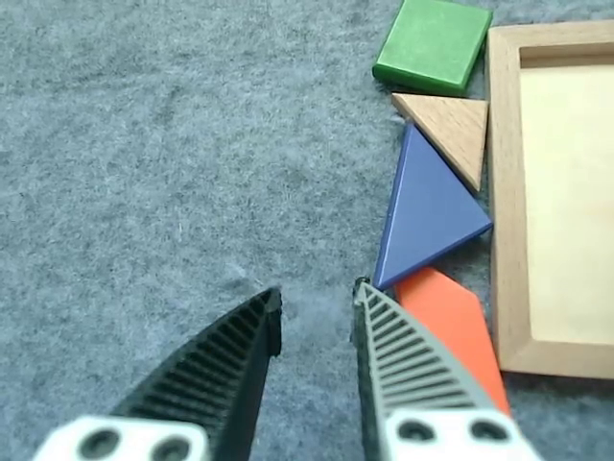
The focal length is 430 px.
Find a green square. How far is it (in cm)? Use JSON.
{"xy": [436, 37], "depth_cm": 16.1}
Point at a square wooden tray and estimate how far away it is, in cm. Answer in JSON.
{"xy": [551, 71], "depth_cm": 15.7}
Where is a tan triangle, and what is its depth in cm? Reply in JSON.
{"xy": [453, 122], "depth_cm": 15.2}
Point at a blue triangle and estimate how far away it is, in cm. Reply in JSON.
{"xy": [436, 215], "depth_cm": 14.3}
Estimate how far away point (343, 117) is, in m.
0.17
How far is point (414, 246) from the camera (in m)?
0.14
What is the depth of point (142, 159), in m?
0.18
